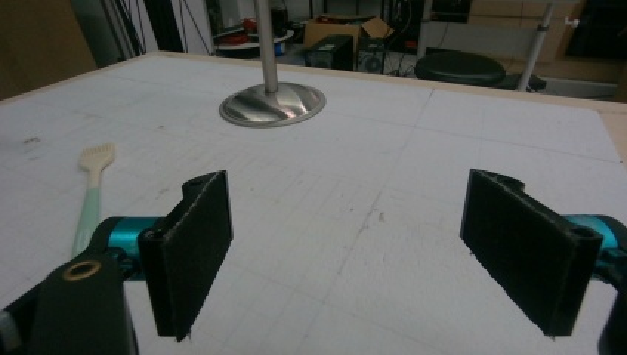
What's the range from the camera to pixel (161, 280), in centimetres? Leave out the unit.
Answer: 6.5
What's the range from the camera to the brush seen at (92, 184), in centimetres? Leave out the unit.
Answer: 31.3
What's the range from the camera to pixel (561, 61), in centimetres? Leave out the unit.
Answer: 204.1
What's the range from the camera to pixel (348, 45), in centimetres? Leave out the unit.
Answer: 190.8
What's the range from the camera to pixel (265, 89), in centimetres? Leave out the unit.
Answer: 44.3
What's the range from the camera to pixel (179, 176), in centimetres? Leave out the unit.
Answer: 31.8
